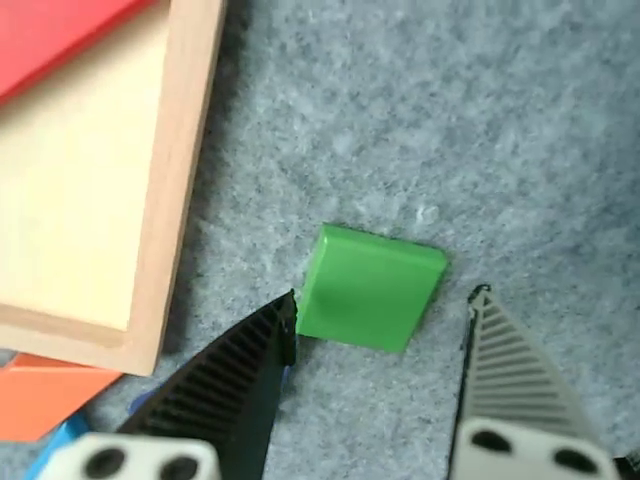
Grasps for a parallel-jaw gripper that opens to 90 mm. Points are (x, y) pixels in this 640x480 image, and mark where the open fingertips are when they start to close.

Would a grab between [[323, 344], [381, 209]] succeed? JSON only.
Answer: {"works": true}

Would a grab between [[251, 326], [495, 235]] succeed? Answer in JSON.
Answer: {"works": true}

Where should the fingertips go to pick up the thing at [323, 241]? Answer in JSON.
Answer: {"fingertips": [[268, 265], [455, 305]]}

